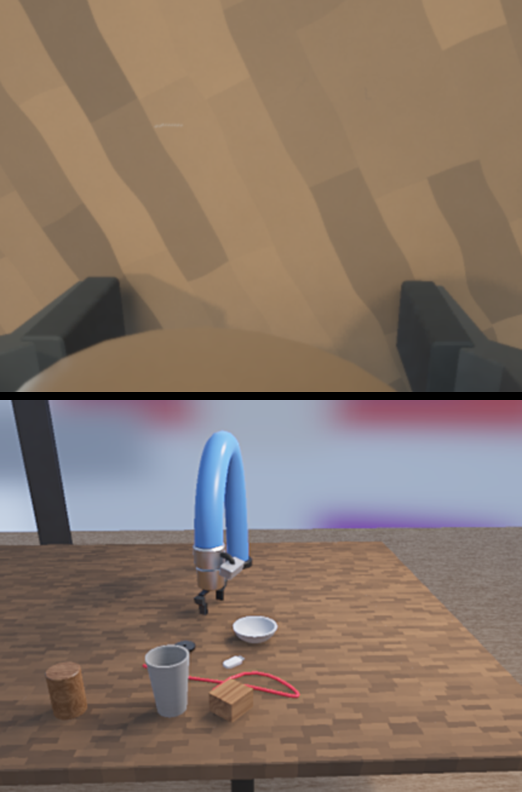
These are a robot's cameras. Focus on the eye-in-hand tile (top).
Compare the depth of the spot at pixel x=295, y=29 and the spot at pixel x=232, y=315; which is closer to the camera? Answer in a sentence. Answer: Weighing the spot at pixel x=295, y=29 against the spot at pixel x=232, y=315 for camera distance, the nearer is the spot at pixel x=295, y=29.
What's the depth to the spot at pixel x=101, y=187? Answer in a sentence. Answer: Seen from the camera, the spot at pixel x=101, y=187 lies at a depth of 4.4 in.
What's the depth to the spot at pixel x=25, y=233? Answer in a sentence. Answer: From the lens, the spot at pixel x=25, y=233 is about 4.7 in away.
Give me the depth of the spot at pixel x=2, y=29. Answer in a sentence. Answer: Seen from the camera, the spot at pixel x=2, y=29 lies at a depth of 4.2 in.
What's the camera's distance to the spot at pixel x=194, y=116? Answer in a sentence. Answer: As far as I can tell, the spot at pixel x=194, y=116 is 4.1 in from the camera.
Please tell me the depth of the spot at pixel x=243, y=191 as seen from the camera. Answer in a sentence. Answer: The estimated depth of the spot at pixel x=243, y=191 from the camera is 4.3 in.
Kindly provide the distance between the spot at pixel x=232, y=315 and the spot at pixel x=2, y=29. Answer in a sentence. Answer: The distance separating the spot at pixel x=232, y=315 and the spot at pixel x=2, y=29 is roughly 3.4 in.
